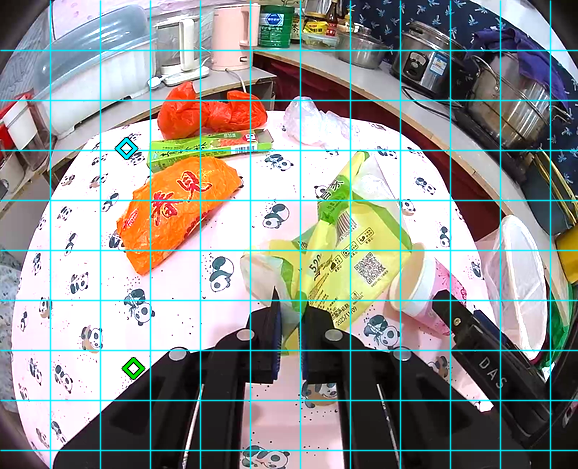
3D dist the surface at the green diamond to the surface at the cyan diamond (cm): 33.1
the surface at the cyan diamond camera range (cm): 27.9
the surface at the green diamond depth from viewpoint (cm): 12.8
